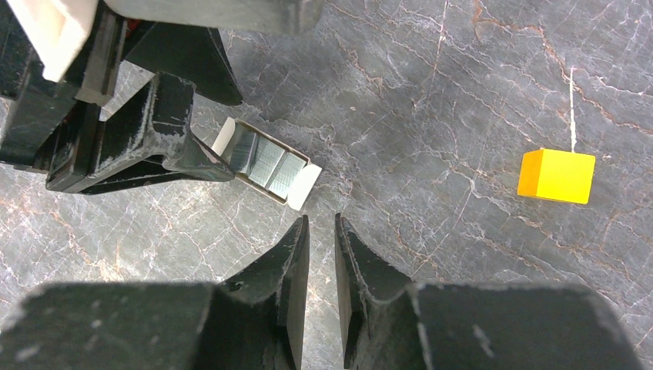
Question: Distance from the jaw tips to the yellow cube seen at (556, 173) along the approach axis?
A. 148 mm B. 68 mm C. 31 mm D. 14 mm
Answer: C

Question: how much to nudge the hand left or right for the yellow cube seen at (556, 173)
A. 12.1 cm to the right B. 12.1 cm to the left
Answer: A

